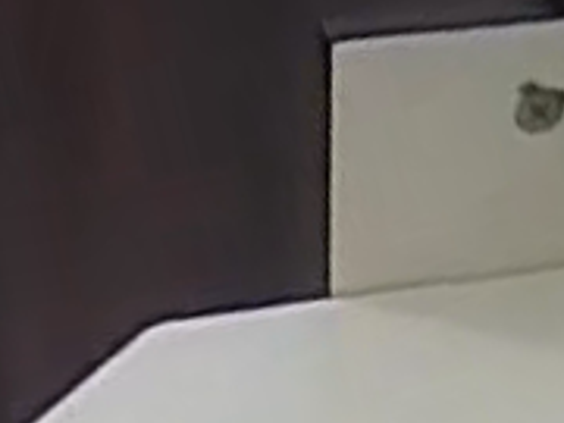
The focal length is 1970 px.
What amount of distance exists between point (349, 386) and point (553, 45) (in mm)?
132

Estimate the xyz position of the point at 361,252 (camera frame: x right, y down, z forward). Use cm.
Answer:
(2.6, 1.3, 65.1)

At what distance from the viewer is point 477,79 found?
0.627 metres

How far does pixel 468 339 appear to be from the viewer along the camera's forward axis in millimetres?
650

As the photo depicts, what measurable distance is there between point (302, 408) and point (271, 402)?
11 millimetres

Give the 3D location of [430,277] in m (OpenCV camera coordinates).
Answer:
(0.050, 0.022, 0.661)

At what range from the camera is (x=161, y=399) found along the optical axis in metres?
0.655

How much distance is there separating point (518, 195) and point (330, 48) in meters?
0.090

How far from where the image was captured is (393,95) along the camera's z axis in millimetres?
624

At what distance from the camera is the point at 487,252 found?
2.159 feet

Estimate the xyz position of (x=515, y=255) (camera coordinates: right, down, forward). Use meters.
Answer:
(0.079, 0.015, 0.661)

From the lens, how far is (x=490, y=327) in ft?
2.157

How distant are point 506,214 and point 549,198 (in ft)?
0.051

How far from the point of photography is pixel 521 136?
64.2 cm

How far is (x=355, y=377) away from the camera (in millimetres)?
655

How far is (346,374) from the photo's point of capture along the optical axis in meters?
0.655
